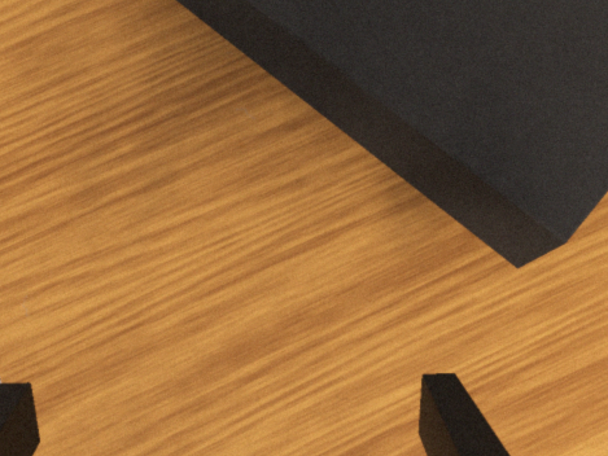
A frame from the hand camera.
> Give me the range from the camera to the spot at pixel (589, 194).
17.4cm
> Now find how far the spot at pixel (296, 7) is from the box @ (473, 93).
5.9cm
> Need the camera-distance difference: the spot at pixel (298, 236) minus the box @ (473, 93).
2.9cm
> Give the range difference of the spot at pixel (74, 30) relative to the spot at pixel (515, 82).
4.7cm
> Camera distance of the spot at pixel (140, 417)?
19.4cm
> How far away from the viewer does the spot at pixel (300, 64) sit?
19.9cm
